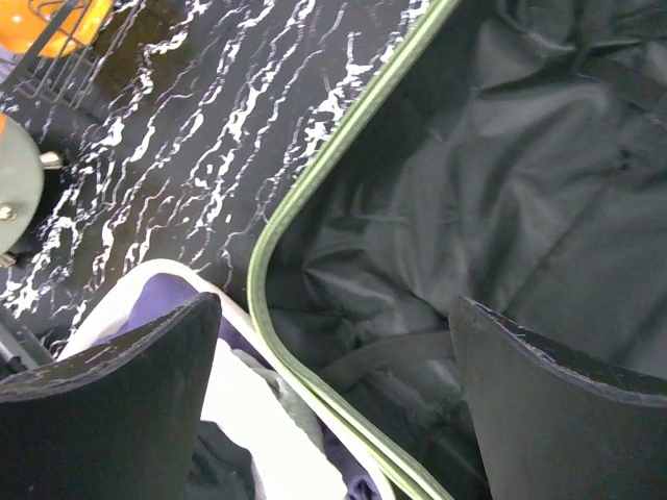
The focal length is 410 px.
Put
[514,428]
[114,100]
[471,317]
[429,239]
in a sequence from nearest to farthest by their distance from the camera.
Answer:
1. [514,428]
2. [471,317]
3. [429,239]
4. [114,100]

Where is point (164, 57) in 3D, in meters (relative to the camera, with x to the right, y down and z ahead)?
(-0.230, -0.261, 0.536)

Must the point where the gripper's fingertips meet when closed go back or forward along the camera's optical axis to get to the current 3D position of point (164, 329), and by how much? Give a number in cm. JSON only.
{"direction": "back", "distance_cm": 4.1}

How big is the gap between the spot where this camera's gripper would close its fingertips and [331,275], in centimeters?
25.0

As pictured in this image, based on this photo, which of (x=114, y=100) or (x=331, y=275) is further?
(x=114, y=100)

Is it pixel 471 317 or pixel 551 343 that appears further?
pixel 471 317

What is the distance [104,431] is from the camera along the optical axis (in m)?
0.077

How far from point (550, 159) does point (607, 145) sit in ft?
0.150

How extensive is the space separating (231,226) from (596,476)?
446 millimetres

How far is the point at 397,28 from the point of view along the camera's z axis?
1.454 feet

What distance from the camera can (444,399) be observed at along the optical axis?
342mm

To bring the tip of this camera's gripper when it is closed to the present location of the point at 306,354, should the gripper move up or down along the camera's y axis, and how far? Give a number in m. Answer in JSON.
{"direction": "down", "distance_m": 0.062}

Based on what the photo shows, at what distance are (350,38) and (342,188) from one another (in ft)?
0.668

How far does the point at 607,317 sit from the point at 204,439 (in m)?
0.349

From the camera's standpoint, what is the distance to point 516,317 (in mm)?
356

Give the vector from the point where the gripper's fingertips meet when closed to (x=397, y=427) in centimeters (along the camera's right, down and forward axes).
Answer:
(4.9, 11.8, 17.3)

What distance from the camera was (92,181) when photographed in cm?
54.9

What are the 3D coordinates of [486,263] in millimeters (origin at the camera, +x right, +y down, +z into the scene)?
(134, 8, 367)

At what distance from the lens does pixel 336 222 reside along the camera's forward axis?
15.50 inches

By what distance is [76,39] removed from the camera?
21.98 inches

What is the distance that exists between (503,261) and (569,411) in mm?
310

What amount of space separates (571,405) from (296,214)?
11.29 inches

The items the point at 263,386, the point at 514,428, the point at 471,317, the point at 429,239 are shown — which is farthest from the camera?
the point at 429,239

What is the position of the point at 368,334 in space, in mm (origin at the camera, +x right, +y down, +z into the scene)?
(28, 74, 377)

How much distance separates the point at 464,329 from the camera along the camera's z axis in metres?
0.132

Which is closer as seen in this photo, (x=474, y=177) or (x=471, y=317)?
(x=471, y=317)

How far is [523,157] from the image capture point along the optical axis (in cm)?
36.9
